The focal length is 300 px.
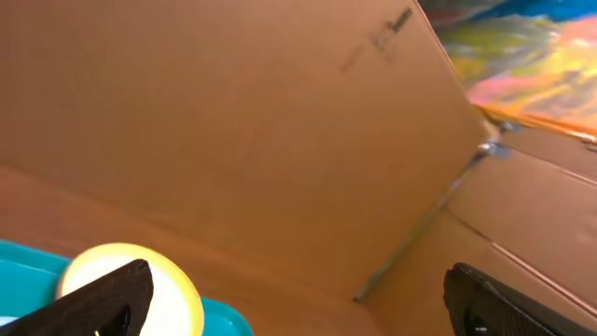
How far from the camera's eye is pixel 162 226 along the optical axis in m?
0.64

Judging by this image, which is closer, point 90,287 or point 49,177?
point 90,287

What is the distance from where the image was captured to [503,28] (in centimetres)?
156.9

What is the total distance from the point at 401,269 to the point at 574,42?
121.1 cm

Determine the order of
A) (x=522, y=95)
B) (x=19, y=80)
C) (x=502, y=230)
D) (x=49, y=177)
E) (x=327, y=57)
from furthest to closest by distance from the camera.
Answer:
(x=522, y=95), (x=502, y=230), (x=327, y=57), (x=49, y=177), (x=19, y=80)

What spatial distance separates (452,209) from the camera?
96.2 centimetres

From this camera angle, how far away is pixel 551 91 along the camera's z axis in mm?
1195

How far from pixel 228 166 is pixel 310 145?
7.98 inches

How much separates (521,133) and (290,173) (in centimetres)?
75.6

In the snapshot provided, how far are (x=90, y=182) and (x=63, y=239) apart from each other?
0.16 meters

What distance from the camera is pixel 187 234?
2.227 ft

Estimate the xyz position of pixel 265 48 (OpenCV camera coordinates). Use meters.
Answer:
(-0.068, -0.241, 0.604)

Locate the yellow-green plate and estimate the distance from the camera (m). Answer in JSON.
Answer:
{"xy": [164, 286], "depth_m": 0.452}

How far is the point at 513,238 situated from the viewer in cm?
80.3

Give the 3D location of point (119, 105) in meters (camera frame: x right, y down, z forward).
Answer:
(-0.318, -0.112, 0.533)

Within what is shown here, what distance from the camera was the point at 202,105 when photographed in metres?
0.59

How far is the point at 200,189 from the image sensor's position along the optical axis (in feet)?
2.16

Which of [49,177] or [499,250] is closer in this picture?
[49,177]
